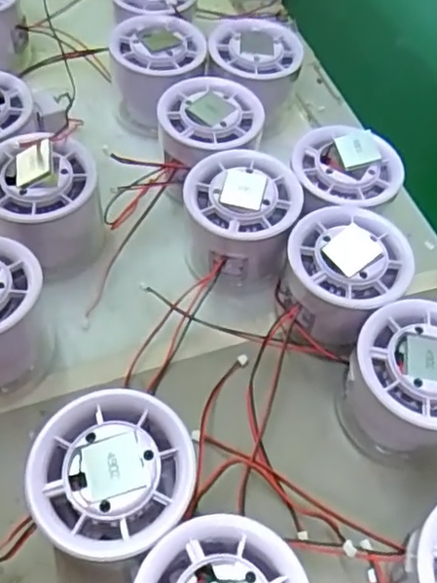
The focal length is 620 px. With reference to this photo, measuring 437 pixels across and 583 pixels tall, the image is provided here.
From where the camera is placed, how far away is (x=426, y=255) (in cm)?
37.1

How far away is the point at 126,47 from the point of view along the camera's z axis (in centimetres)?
36.5

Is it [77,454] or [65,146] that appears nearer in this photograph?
[77,454]

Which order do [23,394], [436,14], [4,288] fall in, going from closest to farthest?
[4,288] → [23,394] → [436,14]

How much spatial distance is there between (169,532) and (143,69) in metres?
0.25

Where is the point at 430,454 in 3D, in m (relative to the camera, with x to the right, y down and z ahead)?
(0.097, 0.074, 0.288)

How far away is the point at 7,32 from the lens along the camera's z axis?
0.40 metres

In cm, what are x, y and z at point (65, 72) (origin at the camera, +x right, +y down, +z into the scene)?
(-10.4, -14.9, 41.7)

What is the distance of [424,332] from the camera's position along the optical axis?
0.26 m

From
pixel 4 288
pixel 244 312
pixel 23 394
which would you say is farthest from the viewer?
pixel 244 312

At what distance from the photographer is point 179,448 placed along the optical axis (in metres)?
0.23

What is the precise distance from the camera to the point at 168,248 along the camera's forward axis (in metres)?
0.35

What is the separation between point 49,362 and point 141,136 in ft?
0.54

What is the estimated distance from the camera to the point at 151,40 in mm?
362

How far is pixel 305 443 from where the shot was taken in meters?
0.29

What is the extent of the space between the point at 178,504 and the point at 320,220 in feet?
0.48

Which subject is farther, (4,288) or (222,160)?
(222,160)

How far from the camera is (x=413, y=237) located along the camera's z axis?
372 millimetres

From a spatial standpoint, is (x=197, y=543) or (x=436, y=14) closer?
(x=197, y=543)

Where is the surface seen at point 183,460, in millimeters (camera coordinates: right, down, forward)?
(-12, 60, 229)

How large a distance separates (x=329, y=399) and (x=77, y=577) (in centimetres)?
13.3

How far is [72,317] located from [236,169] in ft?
0.36
